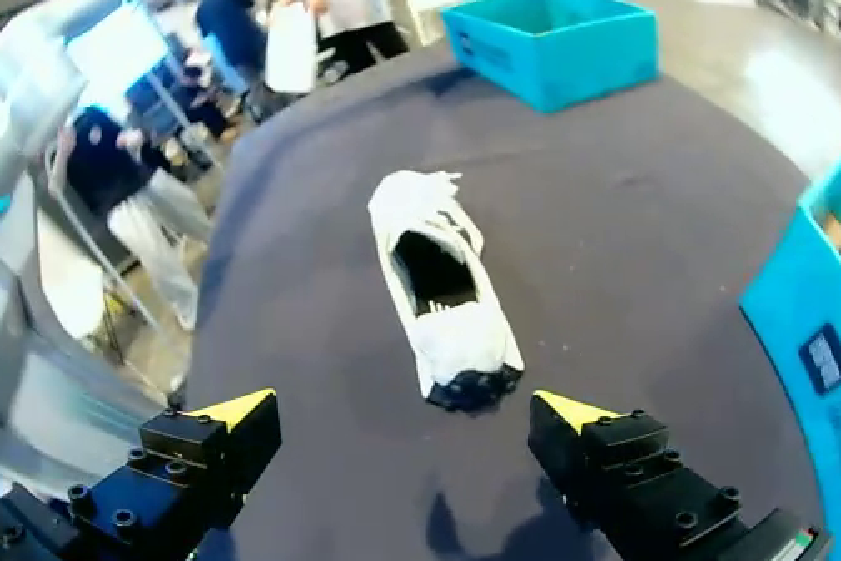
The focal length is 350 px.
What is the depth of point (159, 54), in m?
1.28
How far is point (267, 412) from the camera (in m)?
0.11
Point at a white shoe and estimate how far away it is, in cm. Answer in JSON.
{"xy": [470, 363], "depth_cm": 23.0}
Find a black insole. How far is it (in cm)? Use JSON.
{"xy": [440, 277], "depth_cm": 32.6}
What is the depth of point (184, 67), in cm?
299.5
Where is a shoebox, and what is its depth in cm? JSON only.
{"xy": [562, 47], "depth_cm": 41.2}
